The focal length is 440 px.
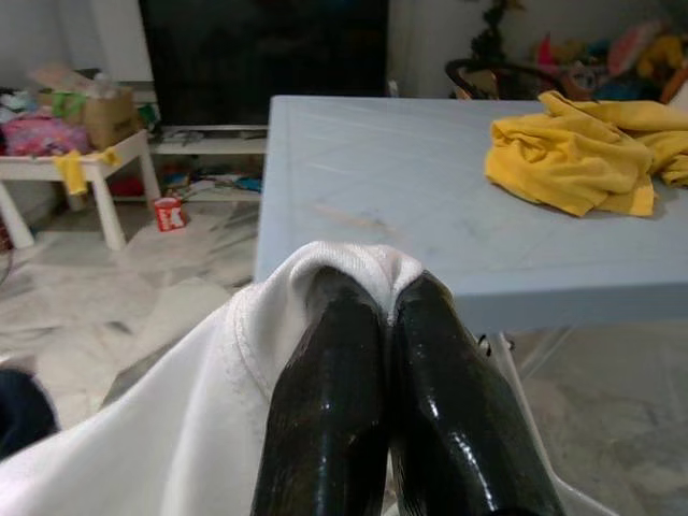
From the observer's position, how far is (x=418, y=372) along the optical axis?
64 mm

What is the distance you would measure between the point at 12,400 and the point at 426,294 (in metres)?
0.459

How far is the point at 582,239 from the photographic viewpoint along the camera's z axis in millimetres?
413

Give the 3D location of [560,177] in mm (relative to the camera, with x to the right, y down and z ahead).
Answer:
(229, -90, 468)

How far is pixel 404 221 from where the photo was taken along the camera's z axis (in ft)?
1.453

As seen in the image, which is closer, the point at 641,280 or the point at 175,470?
the point at 175,470

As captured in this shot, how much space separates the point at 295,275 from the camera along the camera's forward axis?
0.095m

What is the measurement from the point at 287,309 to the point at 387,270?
0.025 meters

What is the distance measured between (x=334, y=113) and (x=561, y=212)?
0.569m

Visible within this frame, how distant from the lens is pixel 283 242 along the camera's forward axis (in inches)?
15.78

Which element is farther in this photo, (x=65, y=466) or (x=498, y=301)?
(x=498, y=301)

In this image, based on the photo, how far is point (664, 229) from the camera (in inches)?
17.01

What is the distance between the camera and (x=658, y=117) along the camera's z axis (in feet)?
1.898

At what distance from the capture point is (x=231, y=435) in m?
0.101

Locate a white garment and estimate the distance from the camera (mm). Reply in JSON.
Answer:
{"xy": [205, 430], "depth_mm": 102}

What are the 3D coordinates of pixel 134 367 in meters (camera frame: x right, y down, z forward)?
(-0.626, 0.310, 1.278)

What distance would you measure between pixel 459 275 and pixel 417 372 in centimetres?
30.8

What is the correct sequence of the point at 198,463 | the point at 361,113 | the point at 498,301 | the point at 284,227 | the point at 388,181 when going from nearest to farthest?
the point at 198,463
the point at 498,301
the point at 284,227
the point at 388,181
the point at 361,113
